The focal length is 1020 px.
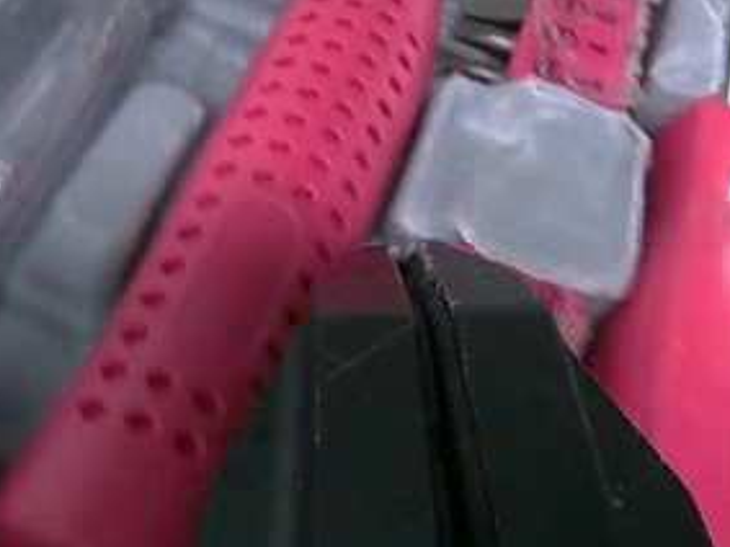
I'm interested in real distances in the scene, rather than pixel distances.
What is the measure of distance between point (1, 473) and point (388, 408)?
43mm

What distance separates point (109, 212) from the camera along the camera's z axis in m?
0.11

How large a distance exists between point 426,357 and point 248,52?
71 mm

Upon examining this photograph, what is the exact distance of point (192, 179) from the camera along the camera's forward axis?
0.11 meters

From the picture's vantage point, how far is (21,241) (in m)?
0.11

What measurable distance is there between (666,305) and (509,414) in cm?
6.0

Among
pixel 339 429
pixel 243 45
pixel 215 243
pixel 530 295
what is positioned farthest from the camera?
pixel 243 45

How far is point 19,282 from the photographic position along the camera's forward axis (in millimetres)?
106

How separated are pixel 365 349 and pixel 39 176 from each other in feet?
0.17

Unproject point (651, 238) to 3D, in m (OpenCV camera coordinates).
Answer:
(0.036, -0.005, 0.130)

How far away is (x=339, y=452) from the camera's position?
2.55 inches

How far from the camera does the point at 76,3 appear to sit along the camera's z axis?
0.12 metres

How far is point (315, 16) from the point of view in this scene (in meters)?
0.13

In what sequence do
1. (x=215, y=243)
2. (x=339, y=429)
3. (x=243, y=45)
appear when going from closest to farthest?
(x=339, y=429) → (x=215, y=243) → (x=243, y=45)

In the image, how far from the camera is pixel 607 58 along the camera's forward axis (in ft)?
0.47

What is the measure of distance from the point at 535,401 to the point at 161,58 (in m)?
0.08

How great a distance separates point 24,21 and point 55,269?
0.104 feet

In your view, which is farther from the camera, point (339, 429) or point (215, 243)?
point (215, 243)

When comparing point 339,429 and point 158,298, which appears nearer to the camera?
point 339,429

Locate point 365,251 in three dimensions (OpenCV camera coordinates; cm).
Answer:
(0.0, -0.3, 10.9)

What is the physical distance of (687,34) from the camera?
0.510ft

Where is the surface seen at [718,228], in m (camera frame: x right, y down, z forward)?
(0.044, -0.006, 0.129)

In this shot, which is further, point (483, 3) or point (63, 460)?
point (483, 3)
